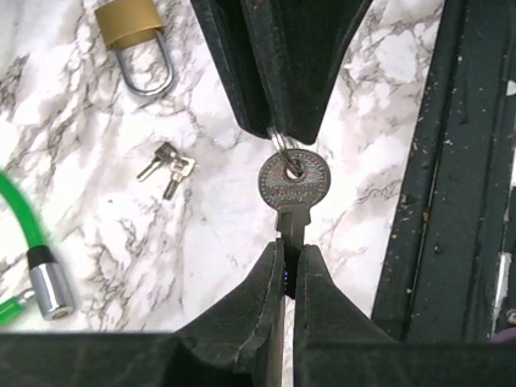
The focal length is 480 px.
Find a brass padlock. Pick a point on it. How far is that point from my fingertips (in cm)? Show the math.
Where the fingertips would meet: pixel (295, 258), depth ≈ 14.9 cm
Brass padlock: pixel (129, 21), depth ≈ 44.7 cm
Ahead = object depth − fingertip depth = 44.7 − 14.9 = 29.8 cm
Right of the fingertips ≈ -16.9 cm
Down from the fingertips ≈ -18.5 cm
Total distance = √(ahead² + right² + down²) = √(29.8² + (-16.9)² + (-18.5)²) = 38.9 cm
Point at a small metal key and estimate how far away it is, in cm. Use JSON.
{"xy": [292, 194], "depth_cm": 14.5}
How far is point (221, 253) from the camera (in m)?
0.38
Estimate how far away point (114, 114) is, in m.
0.43
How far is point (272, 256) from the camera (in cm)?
13.1
